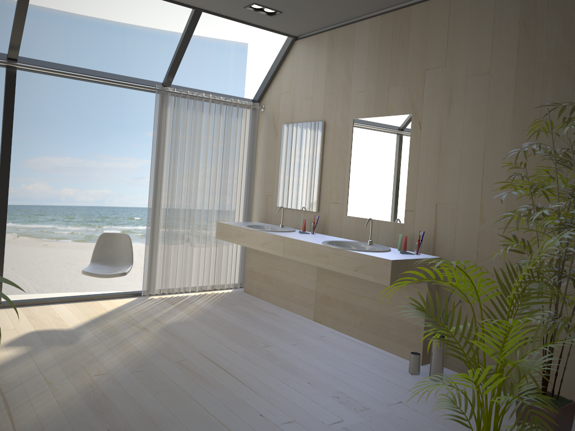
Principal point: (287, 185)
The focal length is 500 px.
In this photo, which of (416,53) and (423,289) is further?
(416,53)

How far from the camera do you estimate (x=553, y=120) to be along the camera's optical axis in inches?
119

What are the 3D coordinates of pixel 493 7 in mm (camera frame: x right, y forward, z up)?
(1405, 3393, 1217)

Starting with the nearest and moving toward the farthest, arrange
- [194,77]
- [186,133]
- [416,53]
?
[416,53] < [186,133] < [194,77]

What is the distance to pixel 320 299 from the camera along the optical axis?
445 centimetres

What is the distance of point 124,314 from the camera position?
4.30 meters

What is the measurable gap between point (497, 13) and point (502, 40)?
0.20 m

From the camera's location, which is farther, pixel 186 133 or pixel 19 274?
pixel 19 274

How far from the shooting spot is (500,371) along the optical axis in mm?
2011

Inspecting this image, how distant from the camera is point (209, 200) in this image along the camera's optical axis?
17.4 feet

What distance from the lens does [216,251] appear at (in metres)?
5.38

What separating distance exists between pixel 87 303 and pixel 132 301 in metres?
0.41

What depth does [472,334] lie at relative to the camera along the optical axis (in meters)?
3.39

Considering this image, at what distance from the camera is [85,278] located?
1427 cm

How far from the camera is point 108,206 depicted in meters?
14.5

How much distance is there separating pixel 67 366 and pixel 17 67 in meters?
2.51

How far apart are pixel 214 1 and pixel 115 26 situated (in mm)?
11383

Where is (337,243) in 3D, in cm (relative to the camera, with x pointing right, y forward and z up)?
(41, 409, -48)

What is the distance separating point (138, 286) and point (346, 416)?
13195 millimetres

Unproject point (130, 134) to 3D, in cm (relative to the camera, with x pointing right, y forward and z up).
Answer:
(-462, 1464, 151)

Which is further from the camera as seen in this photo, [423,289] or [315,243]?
[315,243]

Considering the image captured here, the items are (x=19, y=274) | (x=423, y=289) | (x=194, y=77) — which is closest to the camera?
(x=423, y=289)

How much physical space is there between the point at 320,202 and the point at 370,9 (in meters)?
1.78
